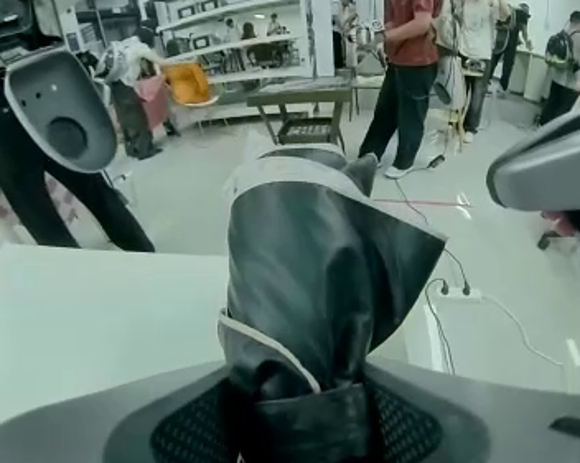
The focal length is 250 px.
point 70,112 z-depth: 63.2 centimetres
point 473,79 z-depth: 188.8 centimetres
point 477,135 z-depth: 227.7 centimetres
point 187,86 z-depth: 233.9 centimetres
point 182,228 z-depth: 156.2 centimetres
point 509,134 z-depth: 231.9 centimetres
